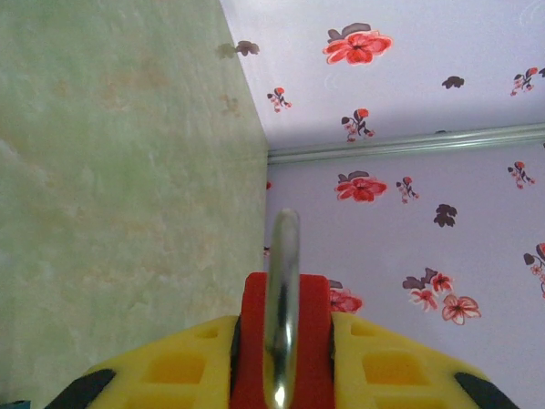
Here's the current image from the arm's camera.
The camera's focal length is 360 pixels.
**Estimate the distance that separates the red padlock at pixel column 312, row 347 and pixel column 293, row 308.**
That's roughly 1.7 cm.

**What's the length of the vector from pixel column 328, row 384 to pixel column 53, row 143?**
Roughly 21.0 cm.

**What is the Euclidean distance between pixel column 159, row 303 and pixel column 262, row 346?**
It comes to 26.5 cm.

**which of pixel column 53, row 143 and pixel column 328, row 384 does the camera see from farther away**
Pixel column 53, row 143.

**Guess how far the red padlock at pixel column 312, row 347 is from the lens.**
Estimated at 7.8 cm.

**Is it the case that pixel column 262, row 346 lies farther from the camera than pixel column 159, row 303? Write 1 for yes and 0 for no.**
0

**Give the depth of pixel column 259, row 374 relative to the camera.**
About 7.3 cm.

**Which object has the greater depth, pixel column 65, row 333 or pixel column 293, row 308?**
pixel column 65, row 333

